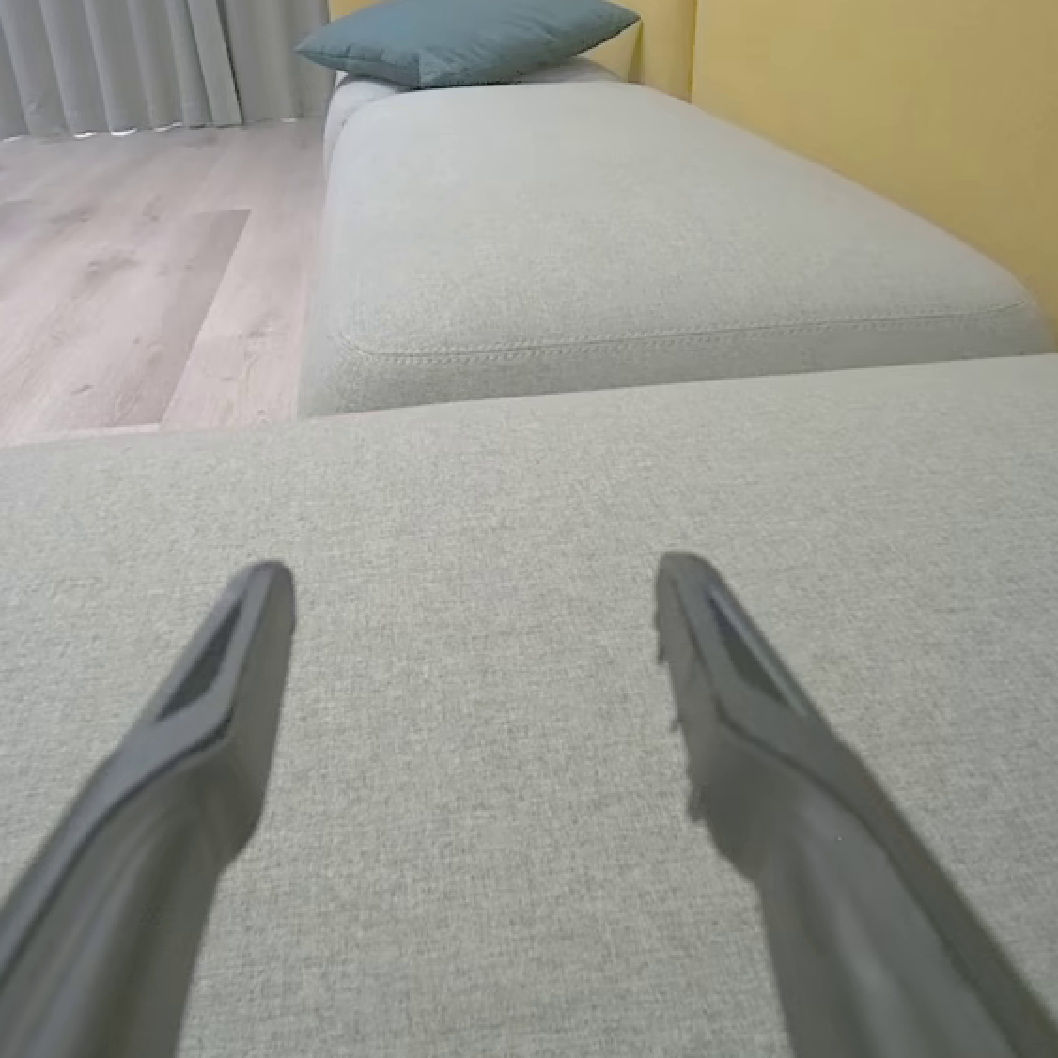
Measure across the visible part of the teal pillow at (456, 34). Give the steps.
True span ≈ 65.3 cm
Edge pixels: (299, 46), (636, 21)
Span in pixels = √((636 - 299)² + (46 - 21)²) = 338 px
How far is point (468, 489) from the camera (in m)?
0.380
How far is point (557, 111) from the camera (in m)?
1.232
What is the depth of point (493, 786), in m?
0.247
